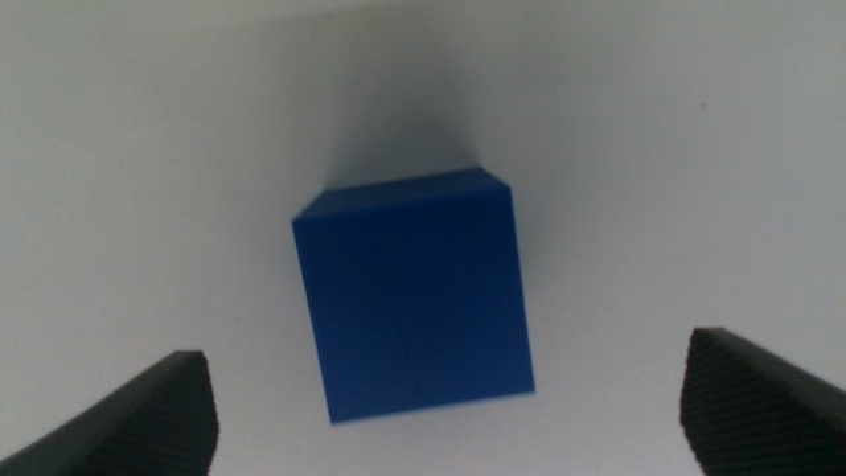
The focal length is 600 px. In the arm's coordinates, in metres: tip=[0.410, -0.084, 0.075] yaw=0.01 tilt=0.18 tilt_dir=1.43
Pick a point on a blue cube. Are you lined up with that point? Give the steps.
Blue cube: at (417, 304)
Where the gripper would land: (442, 344)
Error right in the picture ≈ -0.006 m
Error up in the picture ≈ 0.010 m
Picture right, in the arm's axes = (cos(yaw), sin(yaw)) = (cos(0.01), sin(0.01)) = (1.000, 0.010)
Picture up, in the arm's axes = (-sin(yaw), cos(yaw)) = (-0.010, 1.000)
Move = error right · picture right + error up · picture up = -0.006 · (1.000, 0.010) + 0.010 · (-0.010, 1.000) = (-0.006, 0.010) m
Goal = tip + move = (0.410, -0.084) + (-0.006, 0.010) = (0.404, -0.074) m
Distance to move = √((-0.006)² + 0.010²) = 0.012 m
Lined up (within 0.02 m)? 0.012 < 0.02, so yes
